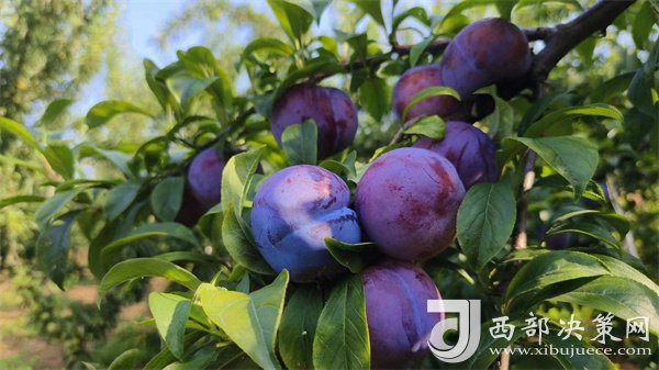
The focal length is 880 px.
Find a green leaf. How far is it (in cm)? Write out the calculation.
Position in the image: (145, 271)
Edge pixels: (103, 277), (191, 272)
Size in the image = sqrt((191 - 103)**2 + (277 - 272)**2) = 88 px
True size ~ 4.5 cm
Distance from the camera = focal length * true size / size in the image = 880 * 4.5 / 88 = 45.0 cm
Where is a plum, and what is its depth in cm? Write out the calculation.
Position in the image: (303, 221)
Edge pixels: (301, 281), (304, 165)
Size in the image = sqrt((304 - 301)**2 + (281 - 165)**2) = 116 px
True size ~ 5.7 cm
Distance from the camera = focal length * true size / size in the image = 880 * 5.7 / 116 = 43.2 cm
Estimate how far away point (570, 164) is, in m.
0.445
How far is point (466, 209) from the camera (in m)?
0.445
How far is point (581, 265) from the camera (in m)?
0.430
